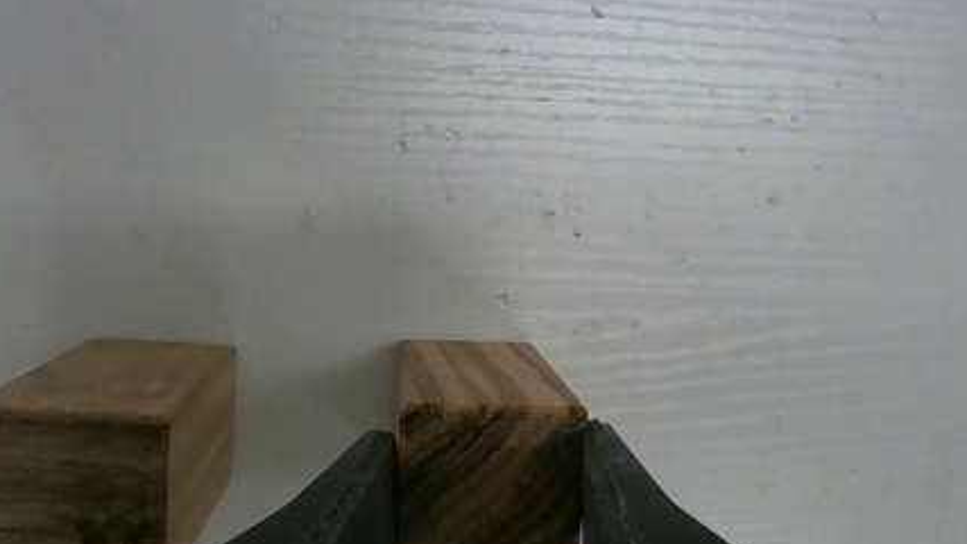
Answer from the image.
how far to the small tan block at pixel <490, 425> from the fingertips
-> 10 mm
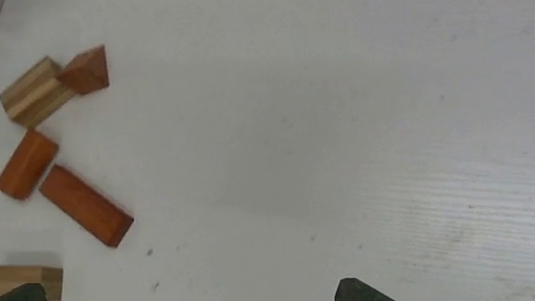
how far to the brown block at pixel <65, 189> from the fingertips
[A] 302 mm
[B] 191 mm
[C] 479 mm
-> A
